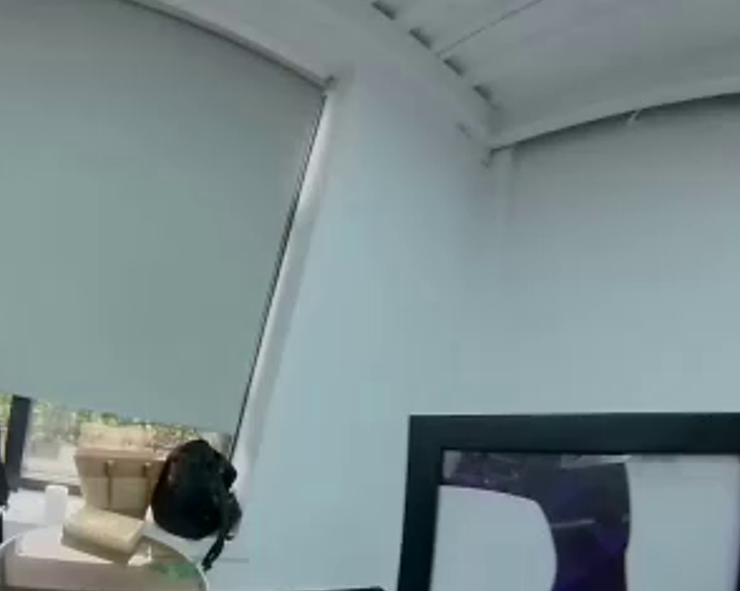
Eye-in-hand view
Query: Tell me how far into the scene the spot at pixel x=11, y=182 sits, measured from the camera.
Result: The camera is 43.6 in from the spot at pixel x=11, y=182.
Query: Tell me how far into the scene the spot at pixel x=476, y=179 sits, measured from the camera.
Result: The camera is 98.8 in from the spot at pixel x=476, y=179.
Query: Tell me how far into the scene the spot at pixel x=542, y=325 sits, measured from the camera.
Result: The camera is 79.6 in from the spot at pixel x=542, y=325.
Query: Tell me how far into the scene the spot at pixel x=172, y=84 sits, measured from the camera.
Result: The camera is 61.7 in from the spot at pixel x=172, y=84.
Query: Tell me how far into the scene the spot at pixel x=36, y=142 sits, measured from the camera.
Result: The camera is 46.5 in from the spot at pixel x=36, y=142.
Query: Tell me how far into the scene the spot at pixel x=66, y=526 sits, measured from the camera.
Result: The camera is 29.7 in from the spot at pixel x=66, y=526.
